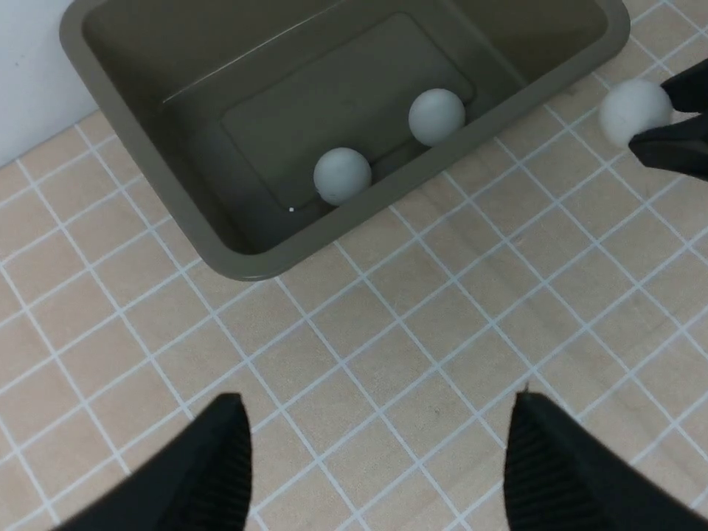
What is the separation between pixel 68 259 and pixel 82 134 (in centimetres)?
10.2

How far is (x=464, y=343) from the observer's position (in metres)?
0.438

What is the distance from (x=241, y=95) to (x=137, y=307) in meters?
0.180

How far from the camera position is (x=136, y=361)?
0.437m

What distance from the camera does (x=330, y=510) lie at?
40.1 centimetres

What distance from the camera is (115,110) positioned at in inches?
15.88

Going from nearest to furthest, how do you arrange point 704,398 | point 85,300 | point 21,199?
1. point 704,398
2. point 85,300
3. point 21,199

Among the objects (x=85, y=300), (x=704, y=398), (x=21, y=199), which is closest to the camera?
(x=704, y=398)

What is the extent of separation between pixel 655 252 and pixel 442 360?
16.8 centimetres

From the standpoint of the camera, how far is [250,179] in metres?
0.484

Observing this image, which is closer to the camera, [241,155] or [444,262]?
[444,262]

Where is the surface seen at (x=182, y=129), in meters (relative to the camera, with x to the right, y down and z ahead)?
(-0.128, -0.102, 0.502)

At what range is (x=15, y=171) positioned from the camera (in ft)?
1.618

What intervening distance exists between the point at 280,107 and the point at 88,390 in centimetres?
24.3

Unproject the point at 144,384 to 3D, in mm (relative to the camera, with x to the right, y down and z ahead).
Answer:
(-135, 77, 432)

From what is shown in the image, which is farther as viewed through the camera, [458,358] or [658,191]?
[658,191]

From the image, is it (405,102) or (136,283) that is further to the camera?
(405,102)

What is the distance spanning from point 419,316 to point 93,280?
0.223 meters

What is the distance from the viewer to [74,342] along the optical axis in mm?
443

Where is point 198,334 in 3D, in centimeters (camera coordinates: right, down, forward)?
(-10.3, 4.6, 44.4)

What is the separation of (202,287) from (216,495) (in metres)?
0.372

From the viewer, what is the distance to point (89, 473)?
0.412 m

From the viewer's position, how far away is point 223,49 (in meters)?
0.511
